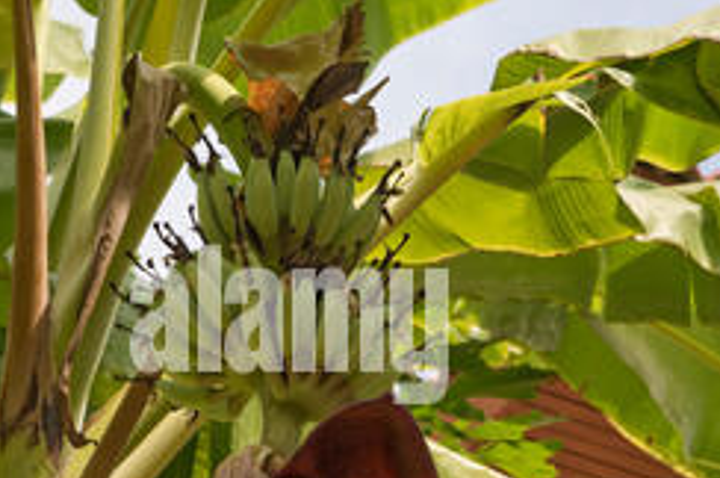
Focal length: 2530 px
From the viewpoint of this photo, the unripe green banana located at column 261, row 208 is 198.8 centimetres away.
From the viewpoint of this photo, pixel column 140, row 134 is 234.7 centimetres away.
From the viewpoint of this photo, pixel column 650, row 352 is 327.3 centimetres away.
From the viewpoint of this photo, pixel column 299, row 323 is 196.2 centimetres away.
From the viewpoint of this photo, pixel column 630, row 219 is 286.3 centimetres away.
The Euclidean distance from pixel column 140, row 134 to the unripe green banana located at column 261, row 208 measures 38.8 centimetres.
